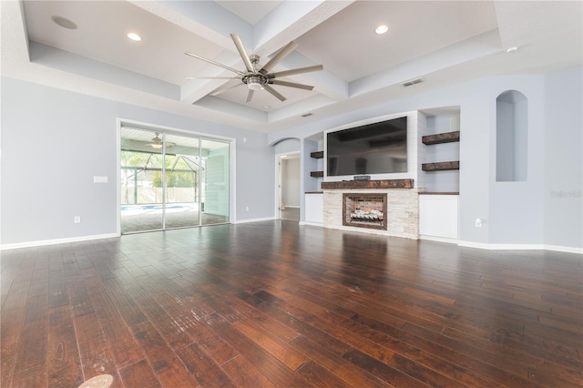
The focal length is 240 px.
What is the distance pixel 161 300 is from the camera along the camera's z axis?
6.96ft

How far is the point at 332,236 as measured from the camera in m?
5.08

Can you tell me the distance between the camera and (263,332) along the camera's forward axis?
1637 millimetres

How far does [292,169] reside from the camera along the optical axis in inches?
500

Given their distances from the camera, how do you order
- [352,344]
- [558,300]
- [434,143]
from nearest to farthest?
[352,344] → [558,300] → [434,143]

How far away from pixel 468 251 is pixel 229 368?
3.99 m

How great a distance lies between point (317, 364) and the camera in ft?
4.37

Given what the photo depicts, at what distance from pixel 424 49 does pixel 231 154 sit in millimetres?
5274

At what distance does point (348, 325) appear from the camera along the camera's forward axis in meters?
1.72

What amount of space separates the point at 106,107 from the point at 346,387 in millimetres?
6232

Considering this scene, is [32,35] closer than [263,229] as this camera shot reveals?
Yes

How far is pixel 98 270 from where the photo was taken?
2.93 metres

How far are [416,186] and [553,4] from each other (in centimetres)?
296

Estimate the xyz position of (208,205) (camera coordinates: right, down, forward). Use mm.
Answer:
(-2446, 334, 7070)

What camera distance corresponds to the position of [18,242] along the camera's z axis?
4109 mm

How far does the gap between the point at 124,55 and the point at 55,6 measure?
3.58 ft

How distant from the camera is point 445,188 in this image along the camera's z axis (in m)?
4.92

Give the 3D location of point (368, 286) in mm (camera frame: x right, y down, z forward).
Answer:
(768, 922, 2402)

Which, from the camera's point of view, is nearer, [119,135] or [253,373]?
[253,373]

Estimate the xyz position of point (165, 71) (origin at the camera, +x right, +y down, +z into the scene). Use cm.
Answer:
(-236, -229, 450)

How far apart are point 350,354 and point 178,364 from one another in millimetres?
975

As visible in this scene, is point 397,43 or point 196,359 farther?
point 397,43

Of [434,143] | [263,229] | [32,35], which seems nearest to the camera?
[32,35]
